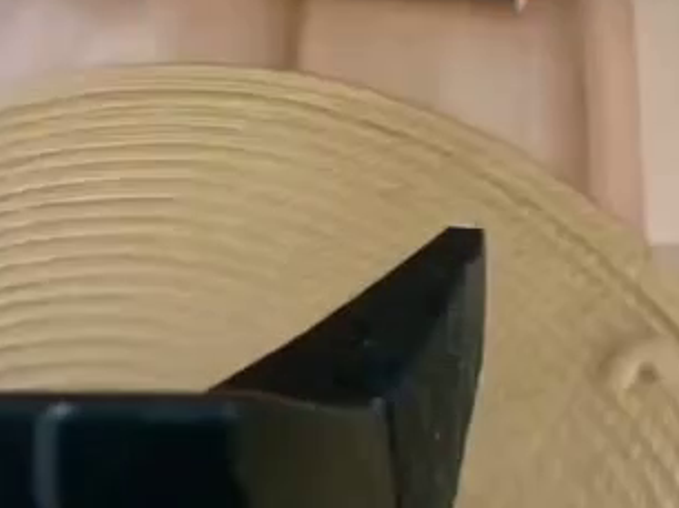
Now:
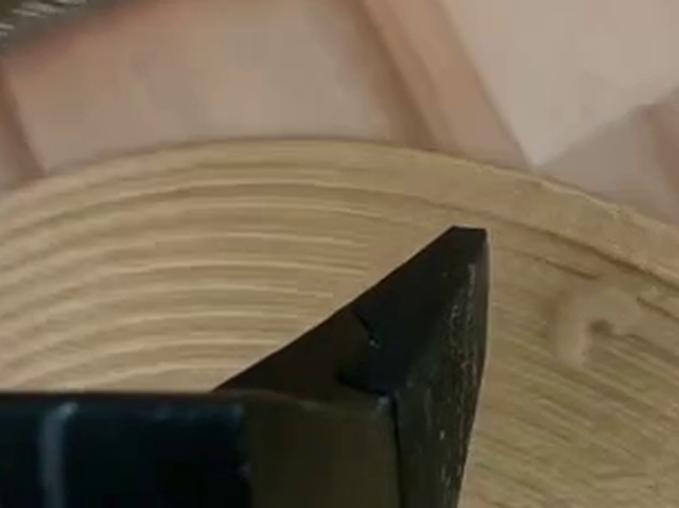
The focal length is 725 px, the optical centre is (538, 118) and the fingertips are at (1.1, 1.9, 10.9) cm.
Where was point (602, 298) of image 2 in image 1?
[659, 353]
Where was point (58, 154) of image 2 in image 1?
[317, 63]
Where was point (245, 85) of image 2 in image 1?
[475, 89]
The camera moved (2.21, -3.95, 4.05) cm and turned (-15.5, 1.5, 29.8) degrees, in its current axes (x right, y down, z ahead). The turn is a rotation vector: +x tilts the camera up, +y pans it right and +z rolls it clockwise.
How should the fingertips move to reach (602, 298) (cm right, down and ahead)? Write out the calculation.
Match in image 1: (659, 353)
Lens distortion: small
Corrected for the turn = (659, 353) rotated by (15.5, -1.5, -29.8) degrees = (684, 75)
Shift in y = 75 − 298 = -223 px
Pixels from centre = 75 − 118 = -43 px
Depth = (focal length × move down − pixels from centre × move ahead) / shift = (725 × (-3.95) − (-43) × 4.05) / (-223) = (-2863.75 − (-174.15)) / (-223) = -2689.6 / (-223) = 12.1 cm
Right of the camera = (x − centre x) × depth / focal length = (602 − 538) × 12.1 / 725 = 1.1 cm
Down from the camera = (y − centre y) × depth / focal length = (298 − 118) × 12.1 / 725 = 3.0 cm
From the fingertips = (right, down, depth) − fingertips = (1.1, 3.0, 12.1) − (1.1, 1.9, 10.9) = (0.0, 1.1, 1.2) cm
Between the fingers? maybe
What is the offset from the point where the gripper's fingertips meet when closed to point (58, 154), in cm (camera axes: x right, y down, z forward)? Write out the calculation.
Match in image 1: (317, 63)
Lens distortion: small
Corrected for the turn = (317, 63) rotated by (15.5, -1.5, -29.8) degrees = (239, -4)
Shift in x = 239 − 58 = 181 px
Pixels from centre = 239 − 538 = -299 px
Depth = (focal length × move right − pixels from centre × move ahead) / shift = (725 × 2.21 − (-299) × 4.05) / 181 = (1602.25 − (-1210.95)) / 181 = 2813.2 / 181 = 15.5 cm
Right of the camera = (x − centre x) × depth / focal length = (58 − 538) × 15.5 / 725 = -10.3 cm
Down from the camera = (y − centre y) × depth / focal length = (154 − 118) × 15.5 / 725 = 0.8 cm
From the fingertips = (right, down, depth) − fingertips = (-10.3, 0.8, 15.5) − (1.1, 1.9, 10.9) = (-11.4, -1.1, 4.6) cm
Between the fingers? no
